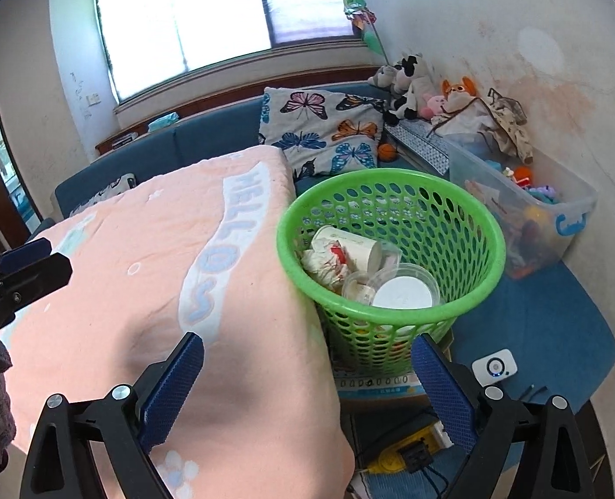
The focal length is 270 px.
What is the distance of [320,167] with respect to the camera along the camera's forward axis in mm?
1109

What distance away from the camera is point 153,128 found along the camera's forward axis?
1292mm

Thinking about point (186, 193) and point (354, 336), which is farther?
point (186, 193)

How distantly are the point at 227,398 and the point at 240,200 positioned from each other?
1.042ft

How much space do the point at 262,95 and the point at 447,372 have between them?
4.976 ft

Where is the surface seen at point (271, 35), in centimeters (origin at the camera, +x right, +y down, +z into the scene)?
(-26.7, -161.3, 153.6)

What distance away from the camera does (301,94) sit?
110.8 centimetres

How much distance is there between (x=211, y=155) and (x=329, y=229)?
3.745ft

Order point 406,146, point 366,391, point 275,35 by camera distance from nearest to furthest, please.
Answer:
1. point 366,391
2. point 406,146
3. point 275,35

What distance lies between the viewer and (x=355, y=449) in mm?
367

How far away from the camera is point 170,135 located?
1201 mm

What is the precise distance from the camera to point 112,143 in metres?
1.34

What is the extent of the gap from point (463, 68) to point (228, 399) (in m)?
1.25

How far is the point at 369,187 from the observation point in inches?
15.71

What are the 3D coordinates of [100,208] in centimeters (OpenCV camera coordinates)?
(-57.3, -12.2, 57.8)

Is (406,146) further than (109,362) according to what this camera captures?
Yes

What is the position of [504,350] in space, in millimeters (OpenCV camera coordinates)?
(400, 198, 407)

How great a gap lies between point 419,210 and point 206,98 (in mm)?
1498

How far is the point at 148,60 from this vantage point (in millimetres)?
1453

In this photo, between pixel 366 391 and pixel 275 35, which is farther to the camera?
pixel 275 35

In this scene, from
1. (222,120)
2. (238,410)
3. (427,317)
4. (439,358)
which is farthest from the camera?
(222,120)

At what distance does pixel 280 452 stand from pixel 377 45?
70.07 inches

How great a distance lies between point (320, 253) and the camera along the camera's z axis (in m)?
0.31
